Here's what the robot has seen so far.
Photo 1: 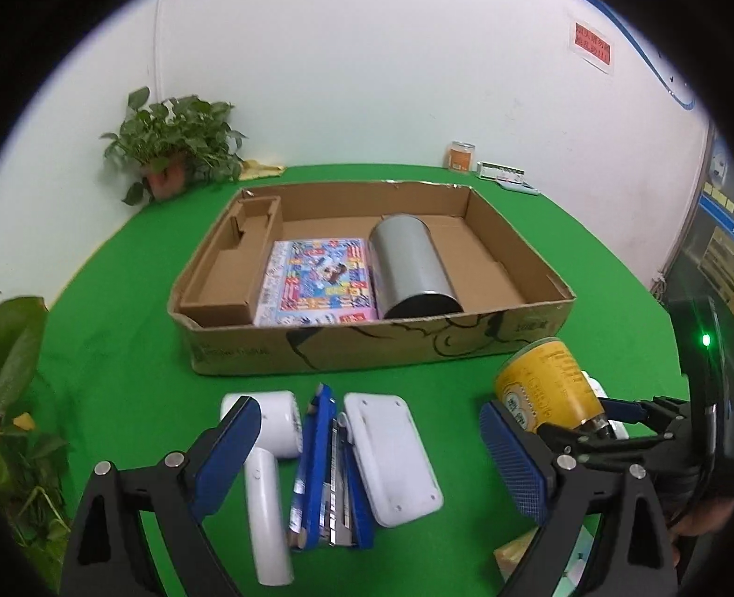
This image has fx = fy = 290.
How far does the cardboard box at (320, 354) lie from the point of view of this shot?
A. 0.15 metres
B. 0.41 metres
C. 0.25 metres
C
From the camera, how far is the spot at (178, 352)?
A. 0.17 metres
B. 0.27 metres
B
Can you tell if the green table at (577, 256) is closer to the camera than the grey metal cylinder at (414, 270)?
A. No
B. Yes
A
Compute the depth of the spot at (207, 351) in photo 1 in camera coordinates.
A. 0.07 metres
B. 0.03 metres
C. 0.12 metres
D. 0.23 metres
D
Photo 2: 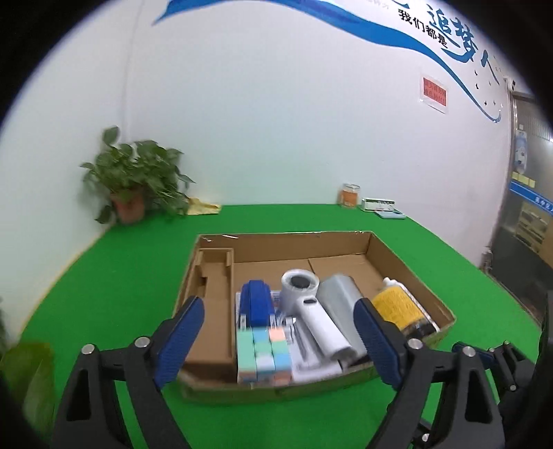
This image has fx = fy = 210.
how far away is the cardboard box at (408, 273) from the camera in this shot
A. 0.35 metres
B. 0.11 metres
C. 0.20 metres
A
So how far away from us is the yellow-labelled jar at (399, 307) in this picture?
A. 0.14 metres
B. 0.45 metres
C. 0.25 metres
C
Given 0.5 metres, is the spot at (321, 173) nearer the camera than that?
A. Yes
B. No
B
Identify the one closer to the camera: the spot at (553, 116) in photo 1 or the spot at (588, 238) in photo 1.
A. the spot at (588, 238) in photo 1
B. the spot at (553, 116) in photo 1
A
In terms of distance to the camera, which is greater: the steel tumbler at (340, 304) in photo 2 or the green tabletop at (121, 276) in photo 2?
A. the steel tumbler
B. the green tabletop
B
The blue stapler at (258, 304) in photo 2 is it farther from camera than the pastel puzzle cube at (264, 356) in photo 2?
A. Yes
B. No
A
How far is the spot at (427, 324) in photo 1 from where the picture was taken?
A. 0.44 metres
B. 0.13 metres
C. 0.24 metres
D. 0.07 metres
C
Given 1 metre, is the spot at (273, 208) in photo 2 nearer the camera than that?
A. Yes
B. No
A
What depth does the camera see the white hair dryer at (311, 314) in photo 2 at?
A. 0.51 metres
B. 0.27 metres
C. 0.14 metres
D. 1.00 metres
B
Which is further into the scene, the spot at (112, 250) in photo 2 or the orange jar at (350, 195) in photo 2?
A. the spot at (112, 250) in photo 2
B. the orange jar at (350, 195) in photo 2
B
